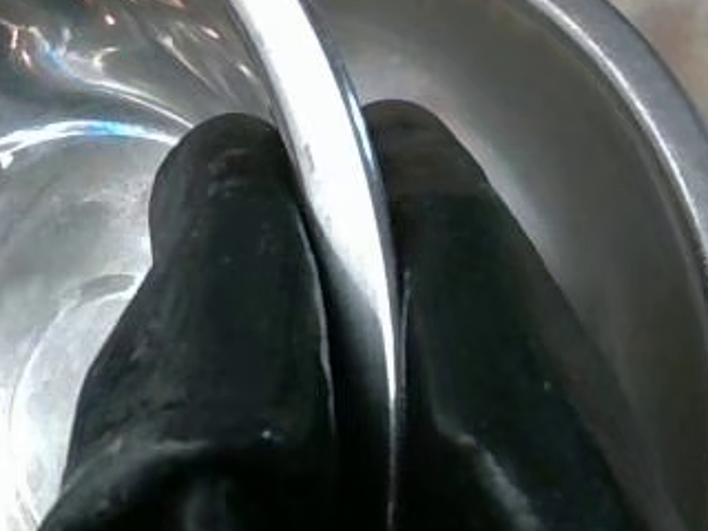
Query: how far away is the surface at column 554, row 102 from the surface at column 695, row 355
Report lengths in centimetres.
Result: 4.2 cm.
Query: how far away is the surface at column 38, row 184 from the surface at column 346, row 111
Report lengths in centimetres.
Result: 9.2 cm.
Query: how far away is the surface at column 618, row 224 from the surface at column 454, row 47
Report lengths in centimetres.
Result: 4.2 cm.
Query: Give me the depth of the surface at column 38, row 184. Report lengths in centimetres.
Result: 14.5 cm.
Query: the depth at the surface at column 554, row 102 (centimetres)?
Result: 12.3 cm.
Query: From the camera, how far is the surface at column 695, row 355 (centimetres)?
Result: 9.7 cm.
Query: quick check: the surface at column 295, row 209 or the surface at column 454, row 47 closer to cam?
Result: The surface at column 295, row 209.
